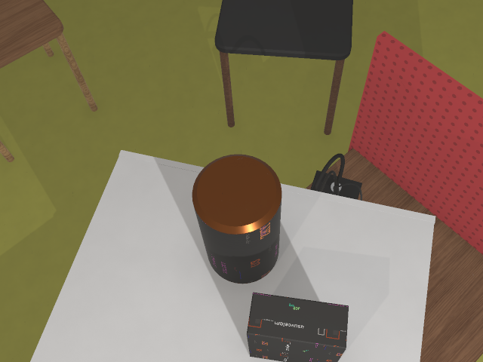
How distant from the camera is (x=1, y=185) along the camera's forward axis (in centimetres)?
202.9

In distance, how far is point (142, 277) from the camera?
1.596 feet

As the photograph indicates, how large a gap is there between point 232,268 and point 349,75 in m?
1.897

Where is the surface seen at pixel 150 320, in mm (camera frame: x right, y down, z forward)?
(-80, 123, 467)

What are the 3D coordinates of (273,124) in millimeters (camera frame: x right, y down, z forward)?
(127, -226, 2110)

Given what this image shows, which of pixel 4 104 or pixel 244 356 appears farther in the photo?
pixel 4 104

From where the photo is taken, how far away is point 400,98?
1.041 metres

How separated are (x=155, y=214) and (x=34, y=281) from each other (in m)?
1.500

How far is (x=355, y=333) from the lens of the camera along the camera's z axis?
0.454 metres

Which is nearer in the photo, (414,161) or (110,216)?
(110,216)

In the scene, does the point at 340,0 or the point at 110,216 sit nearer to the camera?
the point at 110,216

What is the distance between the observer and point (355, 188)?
108.3 cm

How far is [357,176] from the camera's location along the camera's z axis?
1266 millimetres

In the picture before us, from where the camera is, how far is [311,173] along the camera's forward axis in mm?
1995

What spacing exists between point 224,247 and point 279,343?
80 mm

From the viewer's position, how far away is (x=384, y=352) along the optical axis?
0.446m

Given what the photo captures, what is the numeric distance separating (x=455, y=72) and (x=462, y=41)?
17.3 cm
